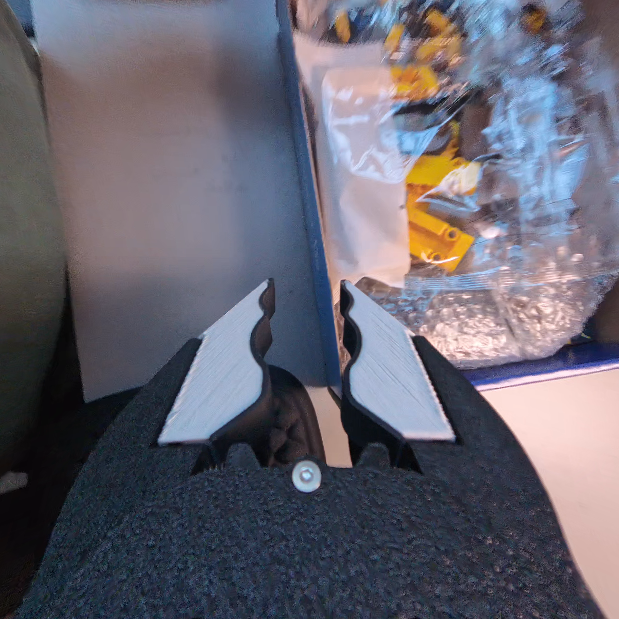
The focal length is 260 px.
The spot at (x=617, y=580) closer than 20 inches to the lens?
[1] No
[2] Yes
2

What's the camera depth reading for the spot at (x=185, y=122)?
[1] 8 inches
[2] 2 inches
[3] 4 inches
1

Pick the farther one: the spot at (x=232, y=63) or the spot at (x=513, y=364).
[1] the spot at (x=232, y=63)
[2] the spot at (x=513, y=364)
1

The spot at (x=232, y=63) from the spot at (x=513, y=364), distance?
[1] 6 inches
[2] 13 inches
2

If I'm looking through this camera, how far away is the spot at (x=443, y=322)?
[1] 4 inches
[2] 6 inches
[3] 11 inches
[4] 2 inches
2

